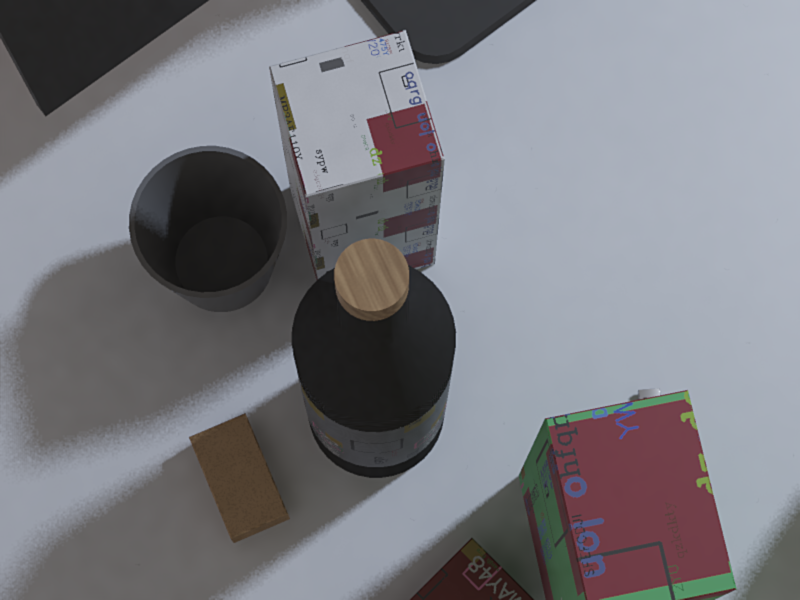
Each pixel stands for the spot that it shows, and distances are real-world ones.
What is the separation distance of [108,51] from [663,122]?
0.33m

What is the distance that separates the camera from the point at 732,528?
3.352 ft

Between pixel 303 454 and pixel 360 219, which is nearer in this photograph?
pixel 360 219

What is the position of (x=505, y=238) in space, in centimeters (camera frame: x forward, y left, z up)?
(106.0, -6.0, 3.5)

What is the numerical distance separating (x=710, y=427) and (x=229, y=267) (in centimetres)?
28.4

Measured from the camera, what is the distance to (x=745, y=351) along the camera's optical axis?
1.04 metres

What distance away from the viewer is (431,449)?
1.03 m

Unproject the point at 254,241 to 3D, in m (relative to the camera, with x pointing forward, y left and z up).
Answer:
(1.055, 0.083, 0.033)

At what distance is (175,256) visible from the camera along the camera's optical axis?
1.05 metres

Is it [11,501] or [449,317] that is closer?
[449,317]

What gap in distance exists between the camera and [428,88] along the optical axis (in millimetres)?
1081

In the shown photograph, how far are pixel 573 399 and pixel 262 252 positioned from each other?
0.636 ft

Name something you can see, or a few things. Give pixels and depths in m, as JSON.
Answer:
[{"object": "cup", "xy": [209, 226], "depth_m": 1.057}, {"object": "bottle", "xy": [374, 360], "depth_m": 0.810}]

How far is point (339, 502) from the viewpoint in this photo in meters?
1.02

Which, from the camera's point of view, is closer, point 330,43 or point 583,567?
point 583,567

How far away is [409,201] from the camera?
0.92 metres

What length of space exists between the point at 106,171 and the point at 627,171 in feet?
0.98

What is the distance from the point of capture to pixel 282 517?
1003 millimetres
